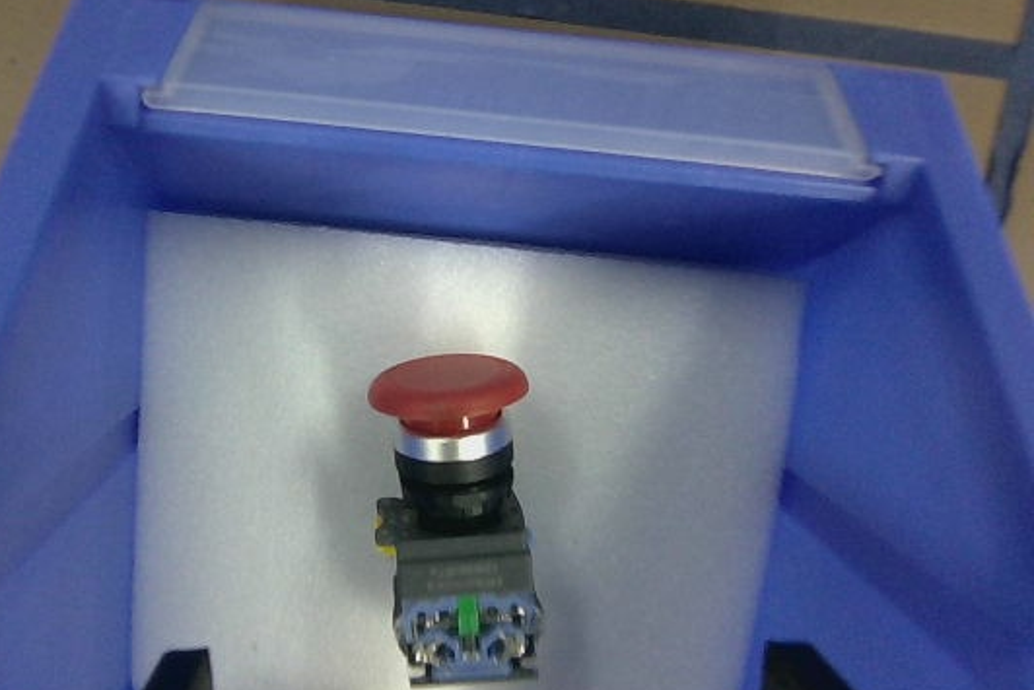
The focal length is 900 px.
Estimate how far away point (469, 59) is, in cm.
20.2
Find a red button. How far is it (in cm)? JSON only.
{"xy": [444, 395], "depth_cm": 20.6}
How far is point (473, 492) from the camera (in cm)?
21.1
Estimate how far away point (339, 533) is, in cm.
24.2
